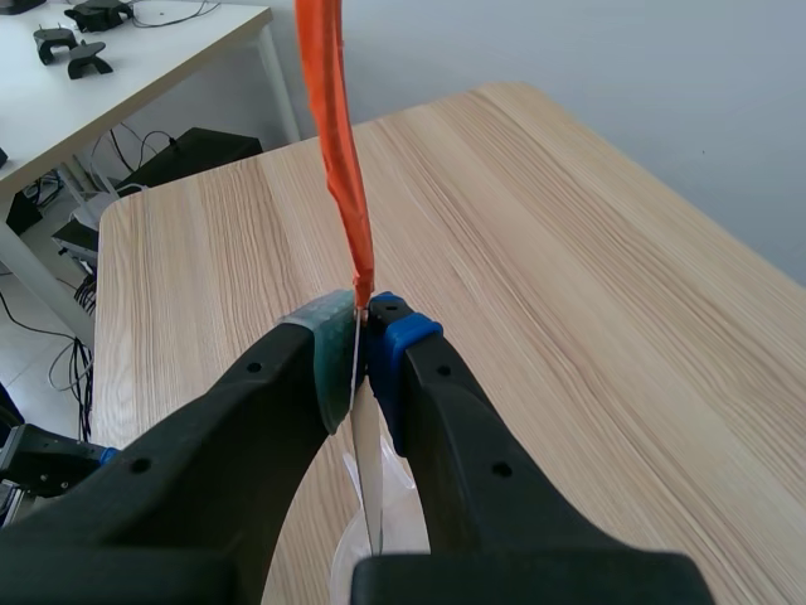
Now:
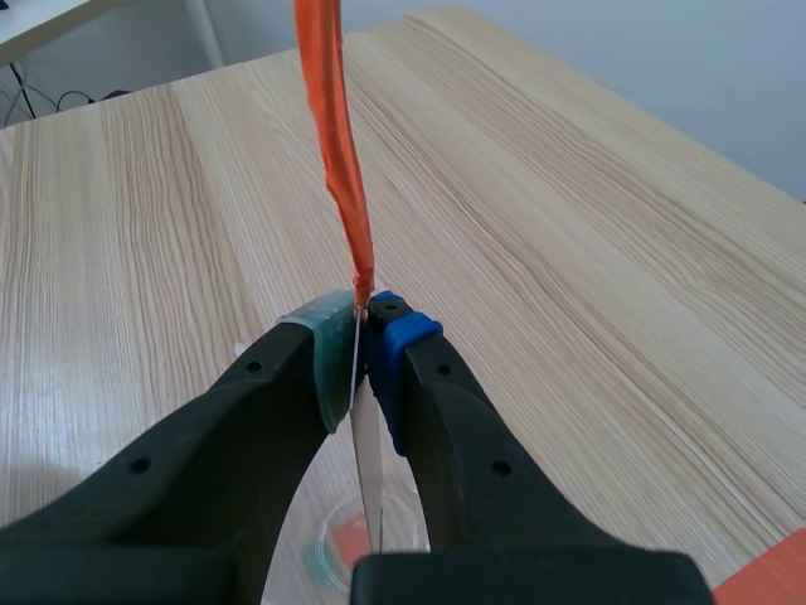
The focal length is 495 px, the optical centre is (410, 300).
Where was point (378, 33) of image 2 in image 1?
[442, 105]
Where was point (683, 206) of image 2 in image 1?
[722, 308]
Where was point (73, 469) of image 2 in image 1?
hidden
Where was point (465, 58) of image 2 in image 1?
[523, 135]
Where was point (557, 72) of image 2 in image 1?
[610, 153]
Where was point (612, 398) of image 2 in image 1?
[645, 500]
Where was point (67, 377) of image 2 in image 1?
hidden
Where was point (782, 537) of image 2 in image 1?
out of view
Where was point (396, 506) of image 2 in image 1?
hidden
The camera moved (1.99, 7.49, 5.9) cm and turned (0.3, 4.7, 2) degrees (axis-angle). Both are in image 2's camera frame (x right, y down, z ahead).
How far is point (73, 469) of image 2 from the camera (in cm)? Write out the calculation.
In image 1: hidden, so can't triangulate
Depth by eye ≈ 27.2 cm
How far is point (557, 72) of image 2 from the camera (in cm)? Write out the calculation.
In image 1: (610, 153)
Lens distortion: small
Without the rotation = (610, 153) rotated by (-0.3, -4.7, -2) degrees = (559, 154)
Disparity in y = 154 − 72 = 82 px
Pixels from centre = 154 − 300 = -146 px
Depth = (focal length × move down − pixels from centre × move ahead) ÷ disparity = (495 × 7.49 − (-146) × 5.9) ÷ 82 = (3707.55 − (-861.4)) ÷ 82 = 4568.95 ÷ 82 = 55.7 cm
